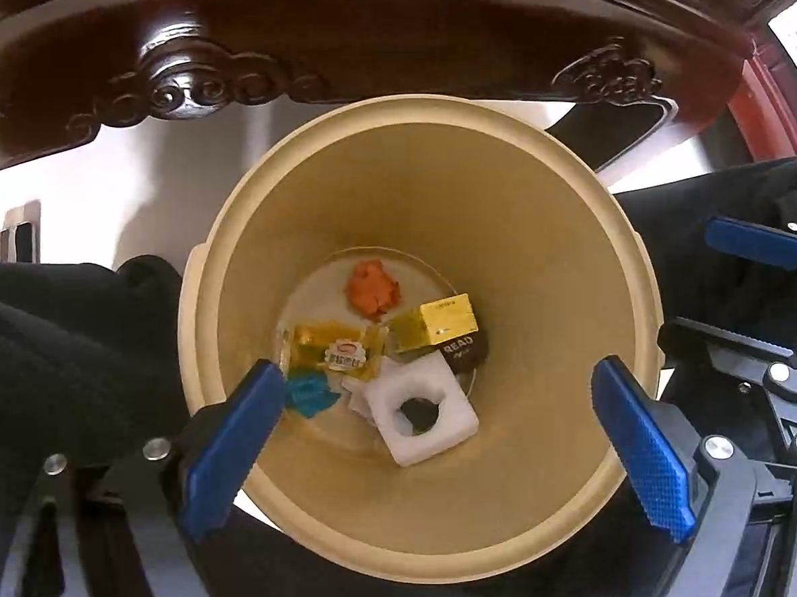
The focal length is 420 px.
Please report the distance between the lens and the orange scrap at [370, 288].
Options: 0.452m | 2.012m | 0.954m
0.452m
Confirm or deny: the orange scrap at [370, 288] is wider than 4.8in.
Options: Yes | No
No
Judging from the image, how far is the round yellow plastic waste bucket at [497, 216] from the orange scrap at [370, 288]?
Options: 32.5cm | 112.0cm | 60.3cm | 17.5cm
17.5cm
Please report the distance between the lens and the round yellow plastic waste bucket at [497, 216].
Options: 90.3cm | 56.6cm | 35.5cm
35.5cm
